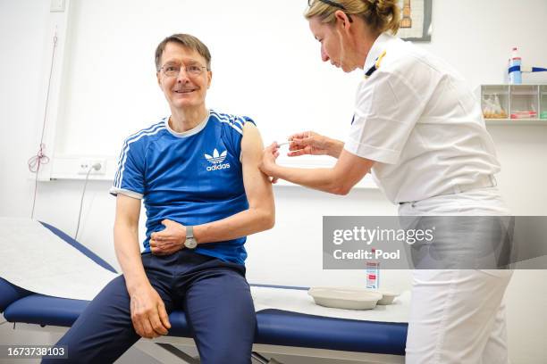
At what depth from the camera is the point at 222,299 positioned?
1.08 metres

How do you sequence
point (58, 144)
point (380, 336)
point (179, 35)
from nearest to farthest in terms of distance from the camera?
point (380, 336)
point (179, 35)
point (58, 144)

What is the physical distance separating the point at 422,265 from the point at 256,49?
1669mm

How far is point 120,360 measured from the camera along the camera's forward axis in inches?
81.0

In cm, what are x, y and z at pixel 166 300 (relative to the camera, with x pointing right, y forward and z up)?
(-33, 120, -36)

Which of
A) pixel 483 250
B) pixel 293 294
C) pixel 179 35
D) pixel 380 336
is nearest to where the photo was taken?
pixel 483 250

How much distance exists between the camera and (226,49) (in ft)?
7.47

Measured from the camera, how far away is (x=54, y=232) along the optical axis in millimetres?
2133

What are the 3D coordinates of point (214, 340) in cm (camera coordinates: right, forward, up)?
(-15, 98, -40)

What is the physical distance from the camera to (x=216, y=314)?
1.04 meters

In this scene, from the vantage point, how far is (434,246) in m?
0.94

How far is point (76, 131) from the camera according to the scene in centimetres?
242

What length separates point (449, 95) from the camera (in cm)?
96

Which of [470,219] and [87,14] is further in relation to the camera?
[87,14]

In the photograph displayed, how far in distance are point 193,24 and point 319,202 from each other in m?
1.29

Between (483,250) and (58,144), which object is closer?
(483,250)

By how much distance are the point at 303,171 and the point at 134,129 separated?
156 centimetres

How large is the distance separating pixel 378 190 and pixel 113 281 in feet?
4.53

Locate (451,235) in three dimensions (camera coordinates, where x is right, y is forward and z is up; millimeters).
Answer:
(419, 919, -127)

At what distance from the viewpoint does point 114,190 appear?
52.5 inches

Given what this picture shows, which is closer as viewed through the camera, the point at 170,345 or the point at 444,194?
the point at 444,194

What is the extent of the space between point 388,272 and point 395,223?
0.26 meters

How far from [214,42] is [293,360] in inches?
70.5
